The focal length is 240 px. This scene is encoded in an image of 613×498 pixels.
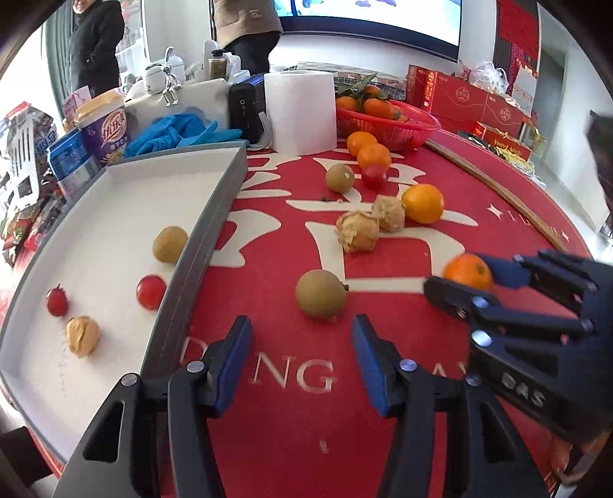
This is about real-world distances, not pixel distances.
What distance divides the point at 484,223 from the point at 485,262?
0.101 meters

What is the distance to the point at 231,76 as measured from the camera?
9.35 inches

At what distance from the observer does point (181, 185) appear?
0.218 meters

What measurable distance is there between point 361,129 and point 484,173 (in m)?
0.213

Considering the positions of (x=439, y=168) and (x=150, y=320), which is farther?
(x=439, y=168)

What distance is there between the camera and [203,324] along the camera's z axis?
0.127m

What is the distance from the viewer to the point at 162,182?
0.226m

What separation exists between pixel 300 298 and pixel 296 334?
0.068 ft

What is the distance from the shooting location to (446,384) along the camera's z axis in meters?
0.066

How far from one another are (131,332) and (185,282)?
0.055 metres

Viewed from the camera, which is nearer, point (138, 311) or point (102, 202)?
point (138, 311)

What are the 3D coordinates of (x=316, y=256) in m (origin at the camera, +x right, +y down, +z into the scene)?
(0.011, -0.004, 0.159)

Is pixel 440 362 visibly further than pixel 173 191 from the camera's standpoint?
No

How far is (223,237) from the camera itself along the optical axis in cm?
17.3

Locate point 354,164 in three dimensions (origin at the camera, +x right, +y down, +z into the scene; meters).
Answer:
(0.060, -0.108, 0.243)

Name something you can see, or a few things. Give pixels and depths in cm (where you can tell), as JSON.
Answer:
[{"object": "husked fruit", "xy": [82, 335]}, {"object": "grey-rimmed white tray", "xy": [215, 215], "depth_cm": 15.8}, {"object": "brown kiwi", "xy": [321, 293], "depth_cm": 11.6}]

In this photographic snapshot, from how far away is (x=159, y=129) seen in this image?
0.223 meters

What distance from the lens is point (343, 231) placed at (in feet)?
0.494
